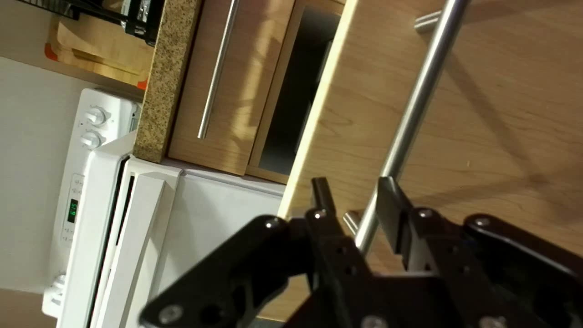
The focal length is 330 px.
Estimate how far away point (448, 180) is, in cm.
23.0
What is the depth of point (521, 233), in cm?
11.3
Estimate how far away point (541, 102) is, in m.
0.228
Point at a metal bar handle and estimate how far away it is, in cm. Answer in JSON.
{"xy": [410, 124], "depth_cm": 18.0}
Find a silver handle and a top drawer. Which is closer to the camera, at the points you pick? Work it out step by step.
Silver handle: pixel (229, 24), depth ≈ 45.7 cm
Top drawer: pixel (219, 151), depth ≈ 52.9 cm
Depths: 45.7 < 52.9
Answer: silver handle
